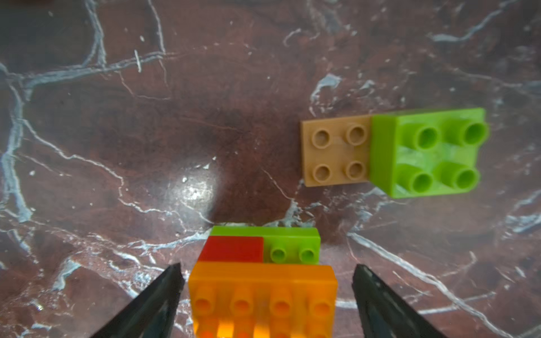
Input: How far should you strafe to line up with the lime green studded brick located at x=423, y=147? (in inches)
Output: Around 2.3 inches to the right.
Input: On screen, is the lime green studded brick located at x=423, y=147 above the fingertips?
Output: Yes.
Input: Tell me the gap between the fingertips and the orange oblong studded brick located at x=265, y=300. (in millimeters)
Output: About 15 millimeters.
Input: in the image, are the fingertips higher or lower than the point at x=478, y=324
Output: In the image, the fingertips appear higher than the point at x=478, y=324.
